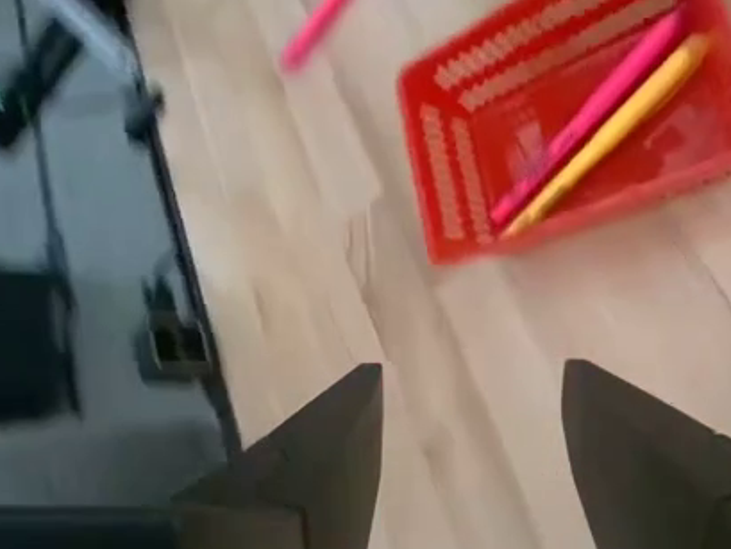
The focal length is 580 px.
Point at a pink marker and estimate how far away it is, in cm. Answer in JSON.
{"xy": [663, 38], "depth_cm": 27.1}
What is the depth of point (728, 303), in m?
0.258
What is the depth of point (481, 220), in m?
0.320
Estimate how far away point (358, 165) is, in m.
0.395
